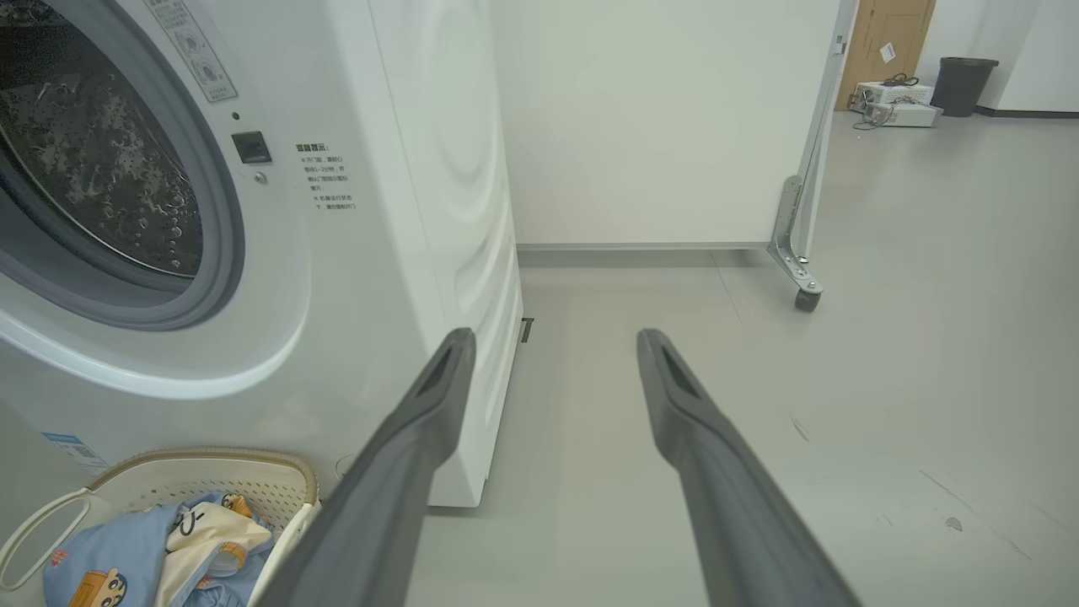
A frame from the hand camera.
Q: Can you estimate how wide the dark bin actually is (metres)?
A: 0.23 m
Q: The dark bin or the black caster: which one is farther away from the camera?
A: the dark bin
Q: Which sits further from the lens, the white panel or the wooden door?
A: the wooden door
